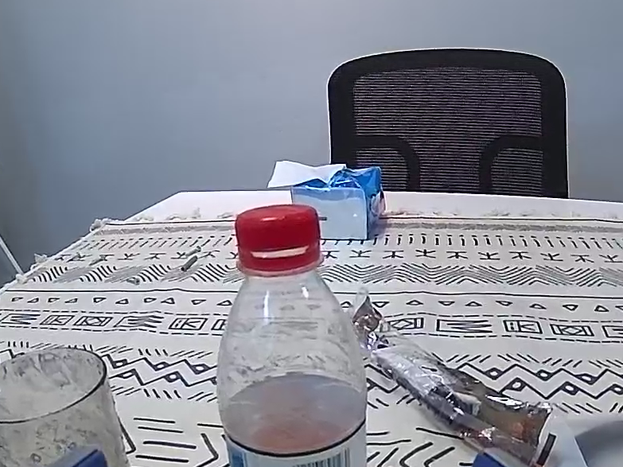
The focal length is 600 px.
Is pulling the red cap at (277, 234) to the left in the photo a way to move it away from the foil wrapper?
yes
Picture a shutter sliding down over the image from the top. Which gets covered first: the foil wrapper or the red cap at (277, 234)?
the red cap
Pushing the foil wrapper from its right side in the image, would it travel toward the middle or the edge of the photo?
the middle
